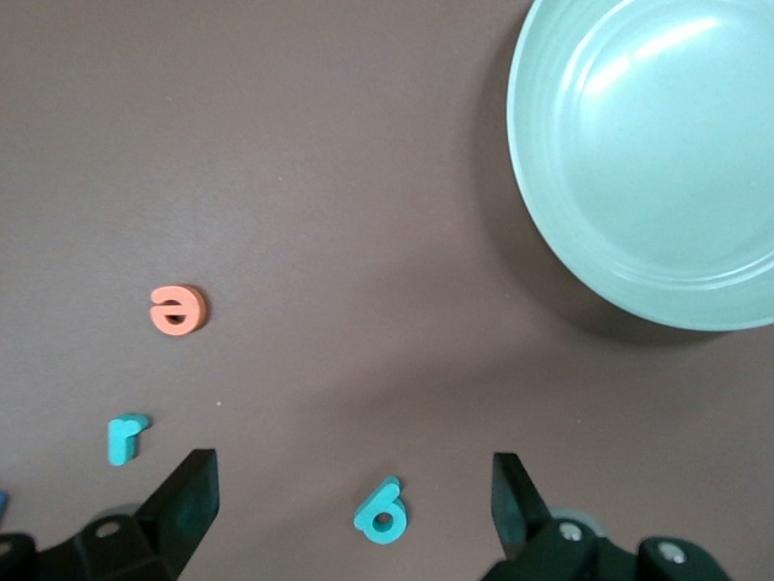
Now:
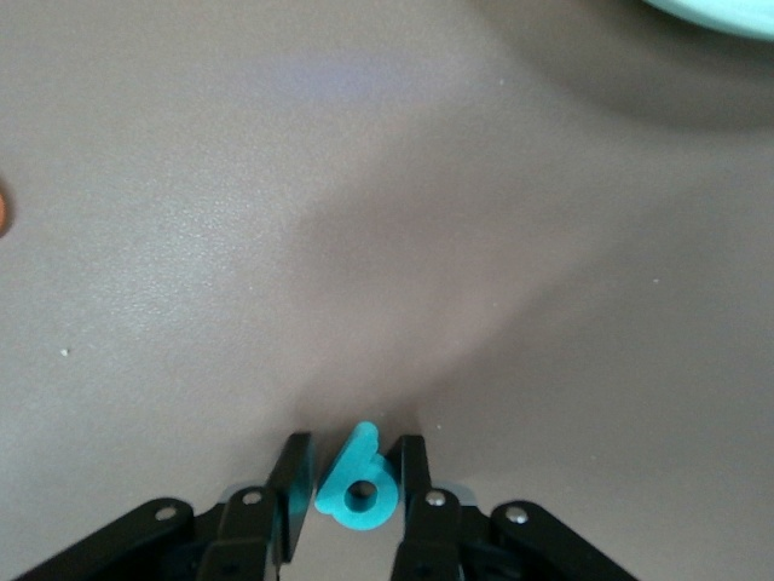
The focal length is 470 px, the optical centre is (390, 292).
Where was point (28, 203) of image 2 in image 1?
[217, 313]
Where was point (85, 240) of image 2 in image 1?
[245, 340]
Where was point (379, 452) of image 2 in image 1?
[398, 497]
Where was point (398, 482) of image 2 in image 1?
[406, 517]
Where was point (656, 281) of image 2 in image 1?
[579, 421]
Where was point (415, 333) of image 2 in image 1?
[432, 428]
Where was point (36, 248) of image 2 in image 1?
[215, 340]
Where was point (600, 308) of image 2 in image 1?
[544, 431]
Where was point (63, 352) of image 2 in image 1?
[216, 404]
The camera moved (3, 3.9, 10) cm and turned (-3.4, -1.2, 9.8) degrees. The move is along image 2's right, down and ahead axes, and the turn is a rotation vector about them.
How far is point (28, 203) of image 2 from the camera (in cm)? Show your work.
Match in image 1: (217, 313)
Lens distortion: small
Corrected for the turn = (217, 313) rotated by (3.4, 1.2, -9.8) degrees = (232, 313)
Shift in x = 232 − 28 = 204 px
Pixels from centre = 232 − 390 = -158 px
Depth = (focal length × move right − pixels from centre × move ahead) ÷ shift = (470 × 3 − (-158) × 10) ÷ 204 = (1410 − (-1580)) ÷ 204 = 2990 ÷ 204 = 14.7 cm
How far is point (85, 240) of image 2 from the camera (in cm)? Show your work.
Match in image 1: (245, 340)
Lens distortion: small
Corrected for the turn = (245, 340) rotated by (3.4, 1.2, -9.8) degrees = (264, 335)
Shift in x = 264 − 85 = 179 px
Pixels from centre = 264 − 390 = -126 px
Depth = (focal length × move right − pixels from centre × move ahead) ÷ shift = (470 × 3 − (-126) × 10) ÷ 179 = (1410 − (-1260)) ÷ 179 = 2670 ÷ 179 = 14.9 cm
